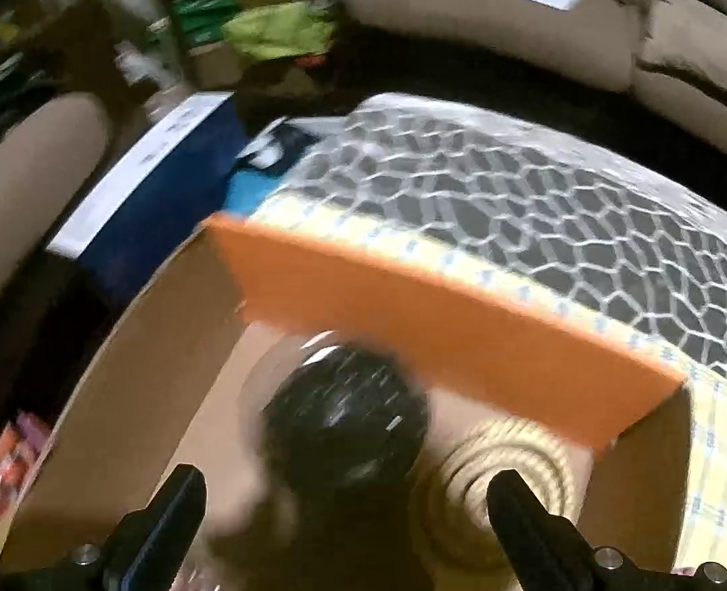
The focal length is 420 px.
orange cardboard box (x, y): 424,314
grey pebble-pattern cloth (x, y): 593,212
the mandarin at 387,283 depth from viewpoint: Not found
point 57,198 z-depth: 0.52 m
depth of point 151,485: 0.20 m
